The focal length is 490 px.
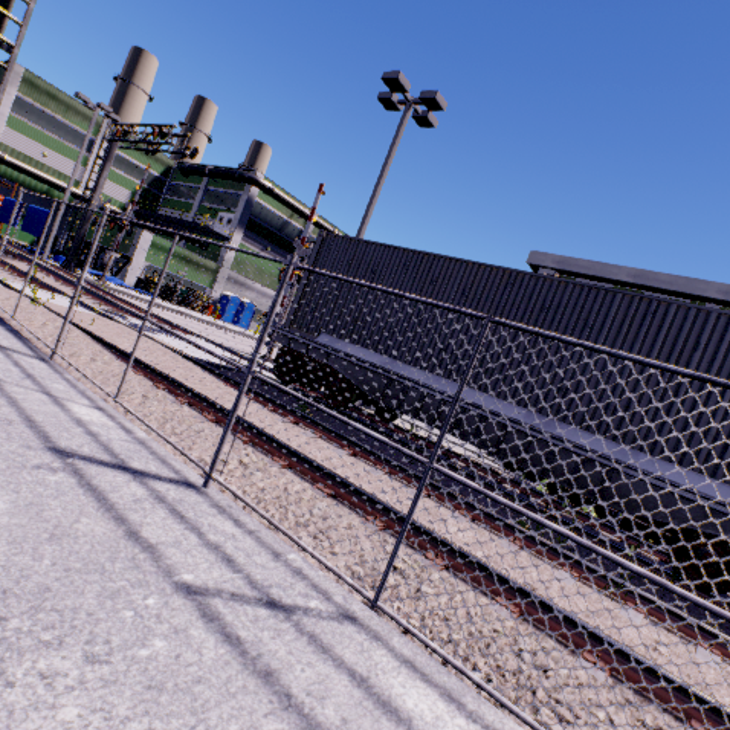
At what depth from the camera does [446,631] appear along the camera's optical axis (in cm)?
325

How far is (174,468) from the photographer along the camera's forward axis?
481 centimetres

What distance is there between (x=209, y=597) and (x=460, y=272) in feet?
26.9

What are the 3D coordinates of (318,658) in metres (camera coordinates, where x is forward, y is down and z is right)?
(2.65, 1.64, -0.25)

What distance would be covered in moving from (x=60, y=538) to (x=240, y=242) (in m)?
51.4

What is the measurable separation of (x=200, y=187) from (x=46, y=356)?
5382cm

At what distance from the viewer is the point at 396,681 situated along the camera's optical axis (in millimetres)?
2669

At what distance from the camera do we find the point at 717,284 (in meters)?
21.3

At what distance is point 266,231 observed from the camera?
5333 centimetres

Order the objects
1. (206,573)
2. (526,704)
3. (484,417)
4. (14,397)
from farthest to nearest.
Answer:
1. (484,417)
2. (14,397)
3. (206,573)
4. (526,704)

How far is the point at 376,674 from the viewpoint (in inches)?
106

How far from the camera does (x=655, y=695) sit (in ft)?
10.1

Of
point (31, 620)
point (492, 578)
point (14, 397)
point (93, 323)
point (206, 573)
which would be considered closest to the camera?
point (31, 620)

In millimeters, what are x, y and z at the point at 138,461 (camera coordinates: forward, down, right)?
(4635, 907, -2072)

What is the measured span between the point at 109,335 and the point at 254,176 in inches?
1696

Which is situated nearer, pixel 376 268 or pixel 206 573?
pixel 206 573

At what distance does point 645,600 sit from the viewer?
16.2 ft

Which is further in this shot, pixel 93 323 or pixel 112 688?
pixel 93 323

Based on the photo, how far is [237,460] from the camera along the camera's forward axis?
17.4 feet

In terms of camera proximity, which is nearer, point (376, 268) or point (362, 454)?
point (362, 454)

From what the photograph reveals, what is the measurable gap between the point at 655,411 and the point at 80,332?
9.82m

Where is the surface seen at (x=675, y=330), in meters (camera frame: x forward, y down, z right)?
(7.23, -0.53, 4.81)

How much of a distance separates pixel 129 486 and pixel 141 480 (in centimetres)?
21
